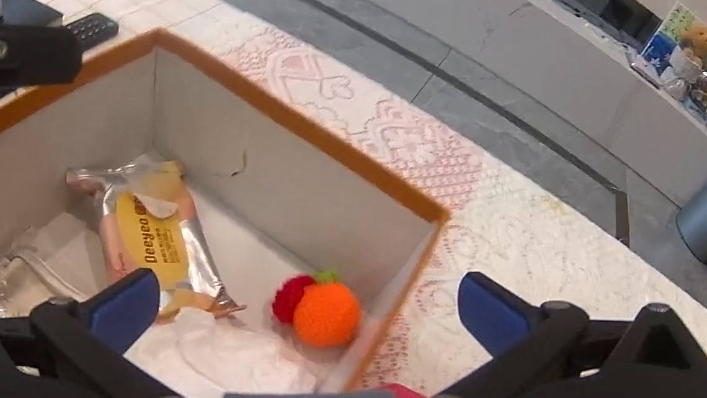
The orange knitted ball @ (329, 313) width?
3.9 centimetres
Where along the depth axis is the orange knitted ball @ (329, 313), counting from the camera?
25.6 centimetres
